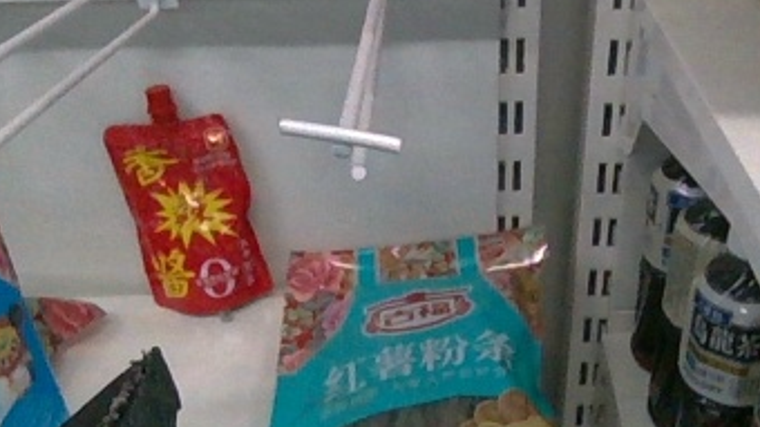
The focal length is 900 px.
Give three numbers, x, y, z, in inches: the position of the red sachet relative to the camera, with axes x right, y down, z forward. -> -8.0, -0.8, 25.5
